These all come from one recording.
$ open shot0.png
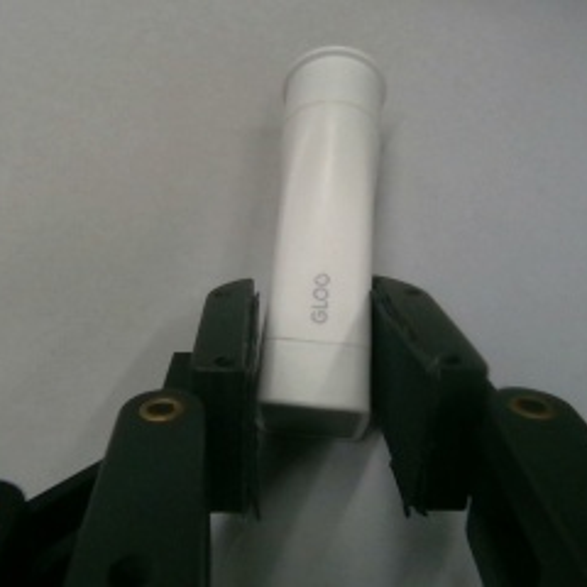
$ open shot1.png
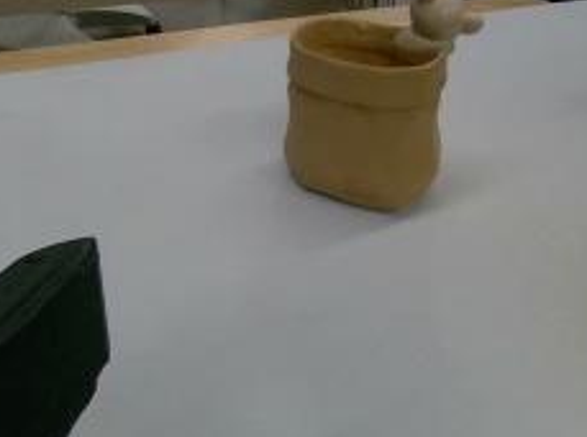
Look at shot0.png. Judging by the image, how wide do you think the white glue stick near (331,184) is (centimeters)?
1.7 centimeters.
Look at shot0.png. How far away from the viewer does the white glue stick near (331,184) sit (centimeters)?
9.5 centimeters.
